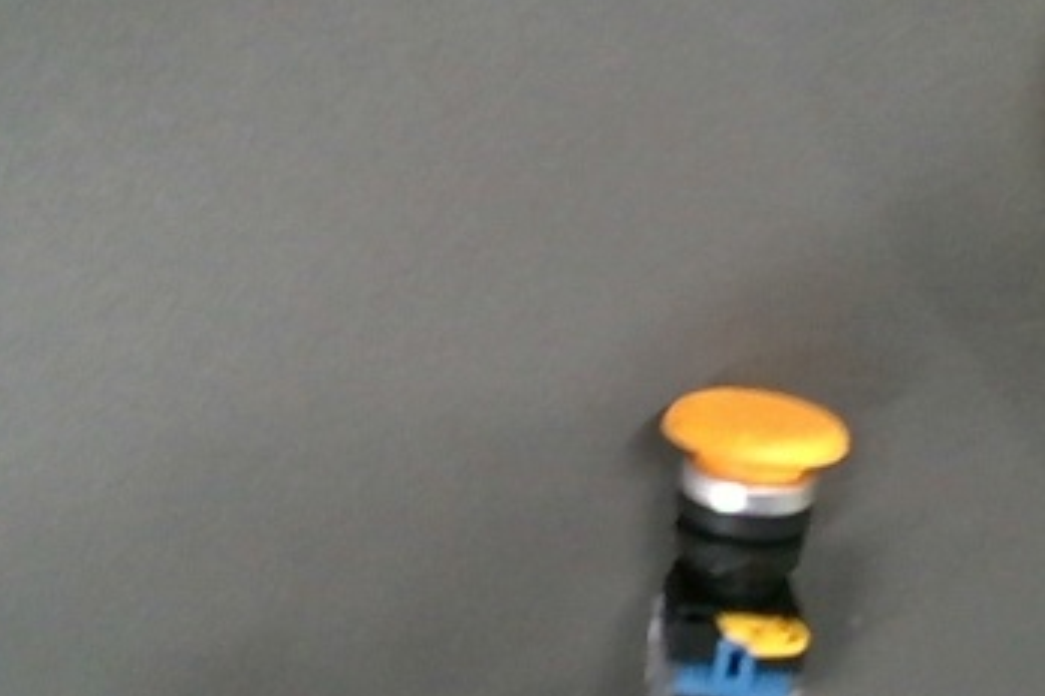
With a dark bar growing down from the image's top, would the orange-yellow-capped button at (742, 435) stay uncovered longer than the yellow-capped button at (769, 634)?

no

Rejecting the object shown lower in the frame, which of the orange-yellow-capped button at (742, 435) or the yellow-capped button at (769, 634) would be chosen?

the orange-yellow-capped button

